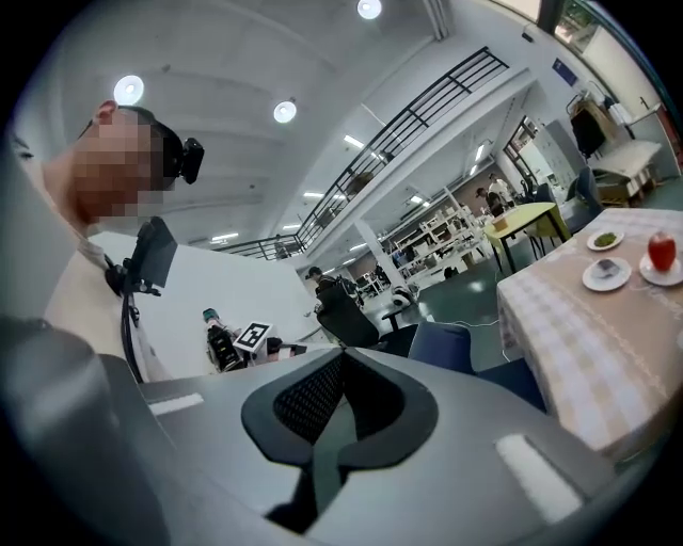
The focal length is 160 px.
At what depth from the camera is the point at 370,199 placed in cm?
362.7

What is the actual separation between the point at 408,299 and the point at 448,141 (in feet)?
11.011

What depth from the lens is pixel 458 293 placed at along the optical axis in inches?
93.71

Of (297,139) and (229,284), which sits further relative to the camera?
(297,139)

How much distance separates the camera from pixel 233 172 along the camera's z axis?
401.2cm

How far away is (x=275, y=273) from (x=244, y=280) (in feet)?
2.073

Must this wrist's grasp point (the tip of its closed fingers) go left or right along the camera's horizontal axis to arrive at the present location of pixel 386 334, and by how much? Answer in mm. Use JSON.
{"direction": "right", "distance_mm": 460}

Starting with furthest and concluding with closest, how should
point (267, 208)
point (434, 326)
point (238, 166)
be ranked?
point (267, 208), point (238, 166), point (434, 326)

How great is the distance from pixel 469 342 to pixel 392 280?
341.8cm

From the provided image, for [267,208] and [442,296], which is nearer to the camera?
[442,296]

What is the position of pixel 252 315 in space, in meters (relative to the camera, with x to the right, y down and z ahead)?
(-1.340, 0.682, 2.170)

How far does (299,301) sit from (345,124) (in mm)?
5034

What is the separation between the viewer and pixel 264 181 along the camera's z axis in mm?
4866

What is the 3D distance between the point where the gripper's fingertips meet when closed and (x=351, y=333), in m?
1.384

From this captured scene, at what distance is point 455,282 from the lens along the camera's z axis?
115.17 inches

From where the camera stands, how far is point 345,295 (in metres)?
1.640

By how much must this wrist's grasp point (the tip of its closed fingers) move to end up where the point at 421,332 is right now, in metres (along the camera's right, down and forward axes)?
(0.297, 0.181, 0.436)

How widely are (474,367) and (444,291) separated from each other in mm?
2159

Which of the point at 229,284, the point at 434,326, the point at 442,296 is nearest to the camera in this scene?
the point at 434,326

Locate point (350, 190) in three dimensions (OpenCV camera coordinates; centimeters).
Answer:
(21.7, -219.0, 421.2)

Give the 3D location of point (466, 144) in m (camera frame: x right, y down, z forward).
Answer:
(3.235, -3.259, 2.947)

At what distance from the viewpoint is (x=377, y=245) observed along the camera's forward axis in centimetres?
393.5

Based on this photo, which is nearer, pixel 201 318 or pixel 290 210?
pixel 201 318

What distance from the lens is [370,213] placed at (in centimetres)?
417.7

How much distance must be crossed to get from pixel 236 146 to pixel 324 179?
320.4 cm

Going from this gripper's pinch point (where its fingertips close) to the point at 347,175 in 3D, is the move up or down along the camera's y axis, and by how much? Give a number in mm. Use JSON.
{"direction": "up", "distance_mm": 2814}

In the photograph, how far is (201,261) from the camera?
2.053 metres
